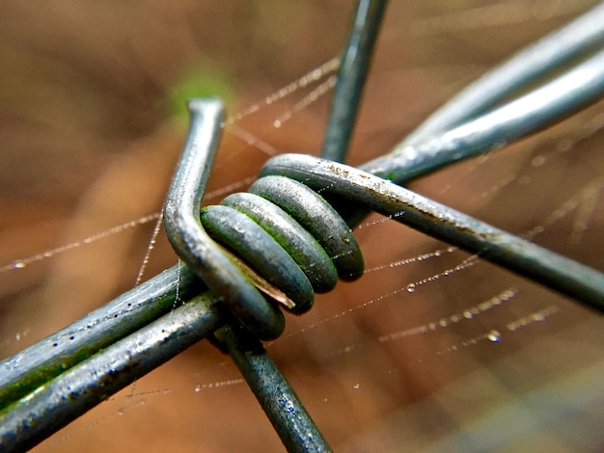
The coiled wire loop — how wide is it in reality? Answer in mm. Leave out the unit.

14

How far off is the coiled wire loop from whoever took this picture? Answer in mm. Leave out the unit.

49

